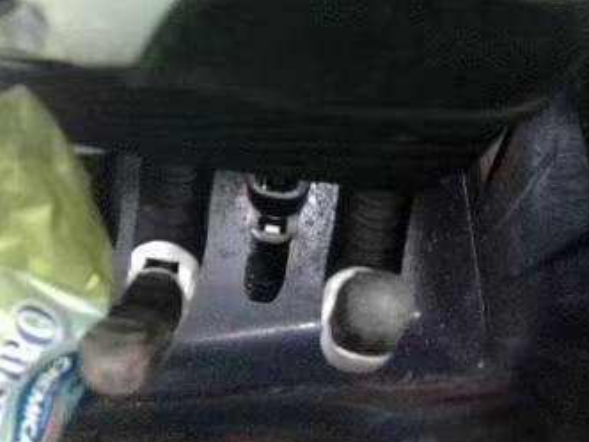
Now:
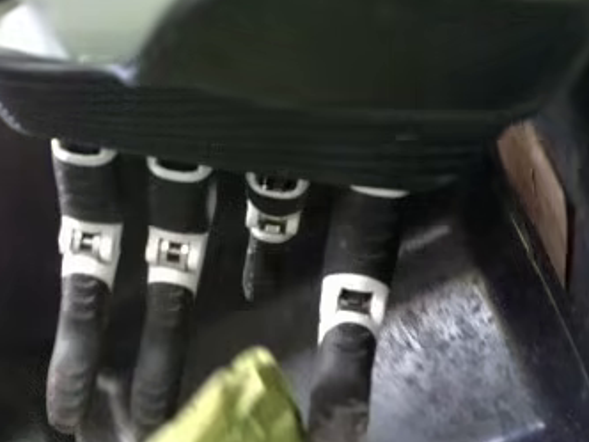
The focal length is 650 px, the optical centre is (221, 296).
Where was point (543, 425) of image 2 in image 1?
[420, 315]
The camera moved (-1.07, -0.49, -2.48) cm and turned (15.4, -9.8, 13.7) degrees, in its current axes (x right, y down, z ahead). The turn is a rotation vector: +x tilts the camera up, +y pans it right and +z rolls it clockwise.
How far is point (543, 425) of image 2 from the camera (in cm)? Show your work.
Same point in image 1: (420, 315)
Lens distortion: too large to triangulate
Depth ≈ 30.2 cm
